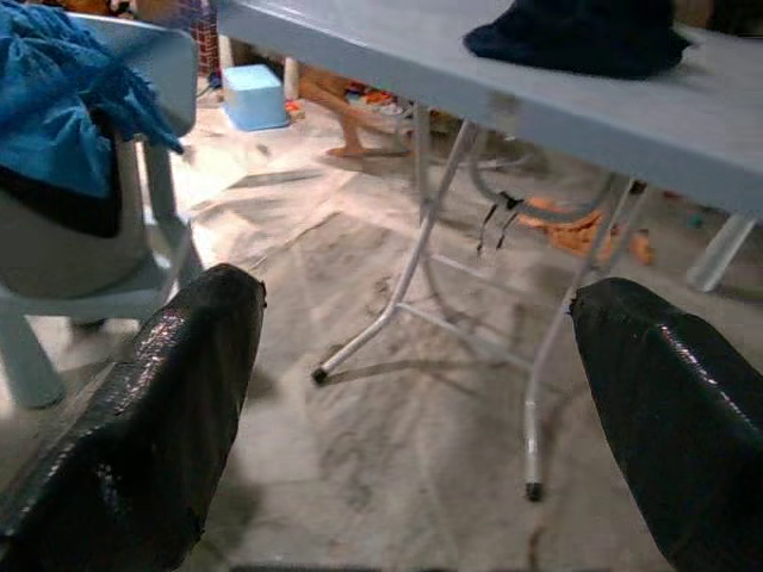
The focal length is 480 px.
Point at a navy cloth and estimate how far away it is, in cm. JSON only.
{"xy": [600, 41], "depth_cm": 53.5}
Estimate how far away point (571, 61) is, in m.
0.537
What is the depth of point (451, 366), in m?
1.127
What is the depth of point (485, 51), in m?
0.539
